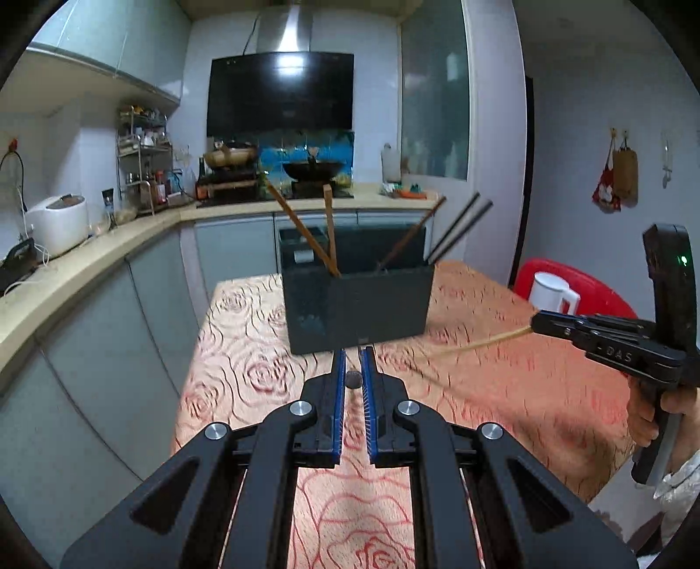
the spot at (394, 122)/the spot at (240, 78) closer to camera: spot at (240, 78)
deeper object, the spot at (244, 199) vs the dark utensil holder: spot at (244, 199)
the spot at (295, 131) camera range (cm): 139.5
